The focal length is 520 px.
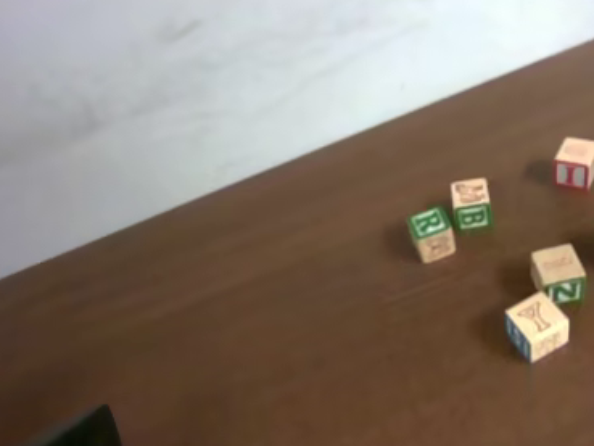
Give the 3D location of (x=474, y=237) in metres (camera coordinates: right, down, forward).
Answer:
(0.151, 0.012, 0.429)

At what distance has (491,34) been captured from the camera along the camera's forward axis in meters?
0.53

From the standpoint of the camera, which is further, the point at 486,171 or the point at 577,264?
the point at 486,171

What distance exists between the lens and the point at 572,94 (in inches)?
19.94

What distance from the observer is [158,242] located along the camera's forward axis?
0.57 m

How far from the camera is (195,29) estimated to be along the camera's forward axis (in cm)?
48.4

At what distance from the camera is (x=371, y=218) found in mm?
489

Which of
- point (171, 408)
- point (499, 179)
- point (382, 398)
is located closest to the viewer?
point (382, 398)

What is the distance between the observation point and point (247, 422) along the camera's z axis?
391mm

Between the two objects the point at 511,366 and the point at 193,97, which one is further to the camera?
the point at 193,97

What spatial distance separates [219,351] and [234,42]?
27.6cm

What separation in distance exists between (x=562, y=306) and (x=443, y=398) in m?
0.11

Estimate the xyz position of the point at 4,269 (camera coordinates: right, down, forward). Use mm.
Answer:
(-313, 52, 617)

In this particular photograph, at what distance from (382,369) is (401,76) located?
31.5cm

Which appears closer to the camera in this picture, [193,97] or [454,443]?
[454,443]

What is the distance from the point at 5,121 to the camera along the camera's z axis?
0.51 metres

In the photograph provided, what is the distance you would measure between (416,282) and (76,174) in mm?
354

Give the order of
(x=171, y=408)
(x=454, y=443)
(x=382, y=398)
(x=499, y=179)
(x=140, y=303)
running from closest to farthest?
(x=454, y=443) < (x=382, y=398) < (x=171, y=408) < (x=499, y=179) < (x=140, y=303)

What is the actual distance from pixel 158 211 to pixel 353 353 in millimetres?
304

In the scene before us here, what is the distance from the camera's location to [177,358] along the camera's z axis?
45.7cm

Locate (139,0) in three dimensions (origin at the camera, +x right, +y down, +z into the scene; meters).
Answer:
(-0.127, -0.183, 0.462)

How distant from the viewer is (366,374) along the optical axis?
1.248 ft

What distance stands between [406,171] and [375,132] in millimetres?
77
